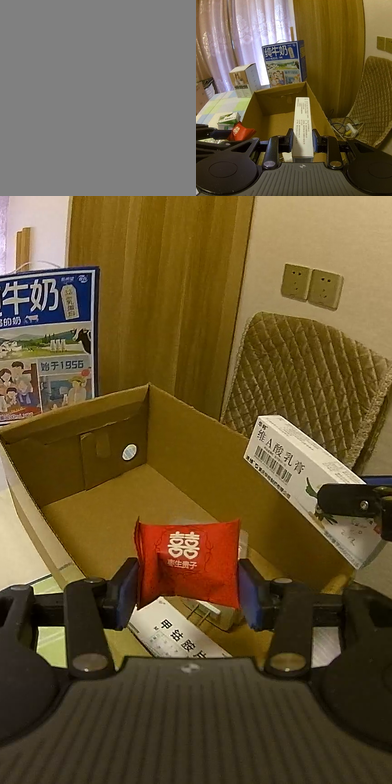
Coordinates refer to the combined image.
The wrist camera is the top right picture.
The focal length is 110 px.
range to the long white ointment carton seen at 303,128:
12.8 centimetres
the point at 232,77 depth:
59.9 centimetres
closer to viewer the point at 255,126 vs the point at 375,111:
The point at 255,126
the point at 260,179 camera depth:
4.3 centimetres
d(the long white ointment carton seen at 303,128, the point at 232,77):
62.8 centimetres
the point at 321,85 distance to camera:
79.9 centimetres
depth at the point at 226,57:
134.3 centimetres
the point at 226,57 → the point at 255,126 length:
146.2 centimetres
